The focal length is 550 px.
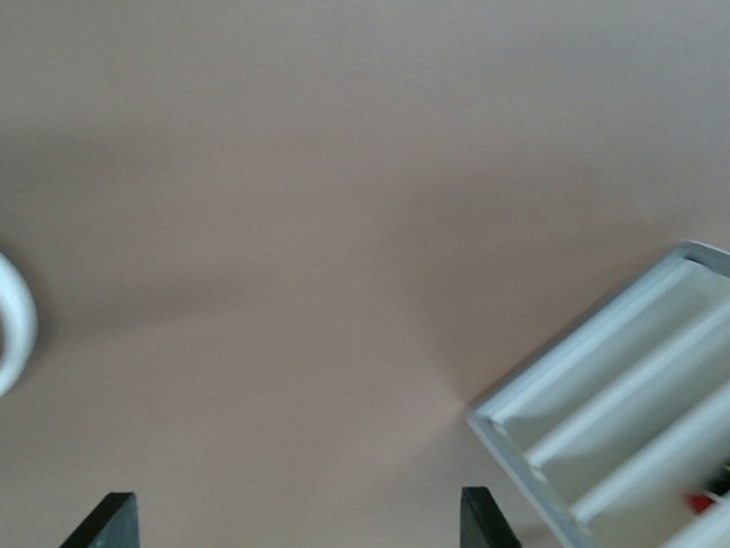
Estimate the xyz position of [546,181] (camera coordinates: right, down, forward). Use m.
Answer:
(0.159, -0.080, 0.492)

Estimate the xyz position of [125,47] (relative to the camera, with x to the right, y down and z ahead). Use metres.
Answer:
(-0.157, -0.148, 0.355)

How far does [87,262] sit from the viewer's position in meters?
0.400

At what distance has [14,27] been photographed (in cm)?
33.2

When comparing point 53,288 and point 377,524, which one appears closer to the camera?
point 53,288

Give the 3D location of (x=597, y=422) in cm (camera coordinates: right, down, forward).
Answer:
(20.9, 13.4, 49.7)

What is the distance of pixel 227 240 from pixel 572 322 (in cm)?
35.6

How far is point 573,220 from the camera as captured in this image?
517 millimetres

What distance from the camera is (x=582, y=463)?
51.0cm

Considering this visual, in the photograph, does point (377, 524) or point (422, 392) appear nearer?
point (422, 392)

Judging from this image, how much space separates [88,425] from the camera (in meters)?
0.451

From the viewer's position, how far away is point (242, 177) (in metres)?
0.411

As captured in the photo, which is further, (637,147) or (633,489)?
(637,147)

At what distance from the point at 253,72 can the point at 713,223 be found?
474 mm

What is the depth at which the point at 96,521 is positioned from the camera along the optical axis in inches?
4.97

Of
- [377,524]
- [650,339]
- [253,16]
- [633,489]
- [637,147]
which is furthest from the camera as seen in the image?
[377,524]

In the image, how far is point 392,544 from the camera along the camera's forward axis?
0.625 metres

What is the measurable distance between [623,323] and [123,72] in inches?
19.32

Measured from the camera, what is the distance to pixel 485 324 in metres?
0.536

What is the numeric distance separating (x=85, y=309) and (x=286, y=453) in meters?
0.234

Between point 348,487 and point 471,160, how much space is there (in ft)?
1.155

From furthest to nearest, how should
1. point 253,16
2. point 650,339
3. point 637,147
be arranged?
point 650,339, point 637,147, point 253,16

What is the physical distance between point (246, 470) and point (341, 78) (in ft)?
1.203
